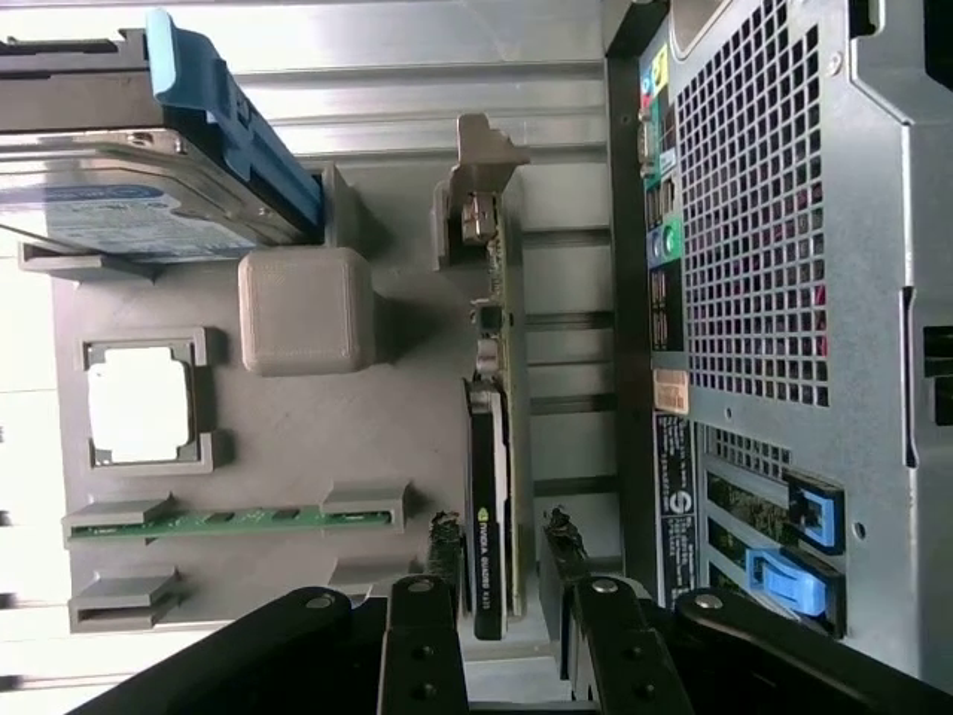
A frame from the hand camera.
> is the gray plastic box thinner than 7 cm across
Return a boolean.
true
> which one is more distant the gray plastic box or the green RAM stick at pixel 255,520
green RAM stick
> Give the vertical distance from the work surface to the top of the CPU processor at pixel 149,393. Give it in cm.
2.4
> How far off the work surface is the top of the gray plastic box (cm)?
14.7
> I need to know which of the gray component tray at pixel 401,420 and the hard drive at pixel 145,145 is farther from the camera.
gray component tray
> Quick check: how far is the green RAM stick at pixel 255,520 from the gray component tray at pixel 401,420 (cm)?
7.7
